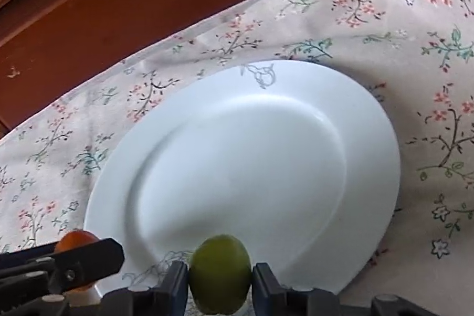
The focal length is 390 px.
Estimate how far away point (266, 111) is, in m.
0.264
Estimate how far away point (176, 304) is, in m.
0.107
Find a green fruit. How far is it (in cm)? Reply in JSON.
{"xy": [221, 268], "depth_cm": 13.9}
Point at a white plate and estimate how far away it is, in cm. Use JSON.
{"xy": [282, 157], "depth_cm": 23.6}
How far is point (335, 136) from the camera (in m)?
0.224
